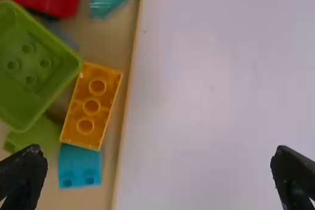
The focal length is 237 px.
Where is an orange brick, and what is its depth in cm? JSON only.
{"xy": [91, 105], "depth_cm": 18.3}
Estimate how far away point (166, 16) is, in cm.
20.8
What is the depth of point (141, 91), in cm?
21.3
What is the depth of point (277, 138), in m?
0.235
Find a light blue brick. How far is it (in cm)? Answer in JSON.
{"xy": [80, 167], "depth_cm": 18.2}
